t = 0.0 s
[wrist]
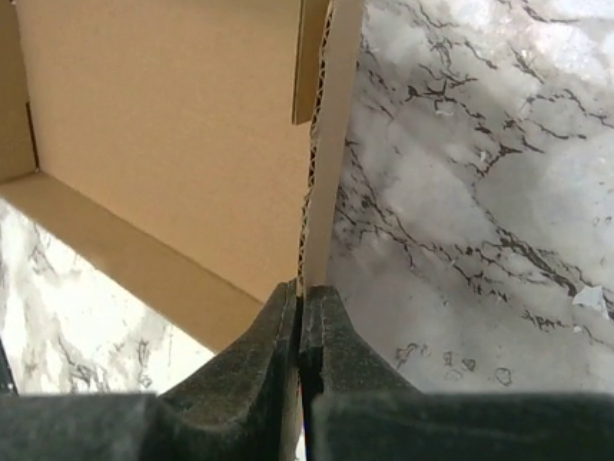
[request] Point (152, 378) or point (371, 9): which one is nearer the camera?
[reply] Point (371, 9)
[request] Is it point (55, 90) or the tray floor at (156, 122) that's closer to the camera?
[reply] The tray floor at (156, 122)
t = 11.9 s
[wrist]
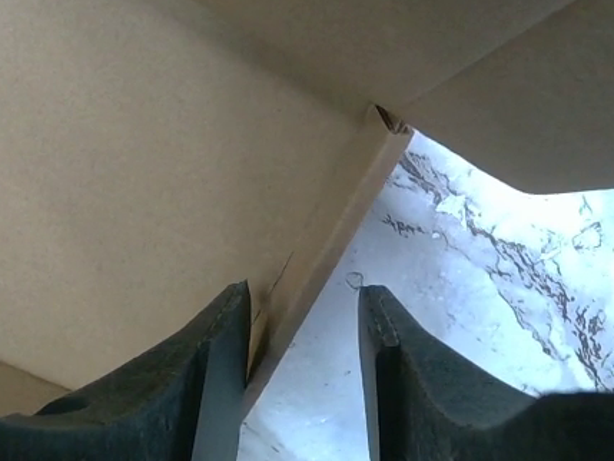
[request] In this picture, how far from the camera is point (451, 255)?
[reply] 6.8 in
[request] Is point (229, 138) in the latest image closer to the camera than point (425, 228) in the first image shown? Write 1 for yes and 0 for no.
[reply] 1
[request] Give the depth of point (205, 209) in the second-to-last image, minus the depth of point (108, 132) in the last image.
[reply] 2.9 in
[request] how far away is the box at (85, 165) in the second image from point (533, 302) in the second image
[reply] 5.5 in
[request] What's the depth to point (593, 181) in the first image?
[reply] 6.5 in
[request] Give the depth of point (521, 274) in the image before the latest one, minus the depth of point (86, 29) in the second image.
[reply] 1.0 in
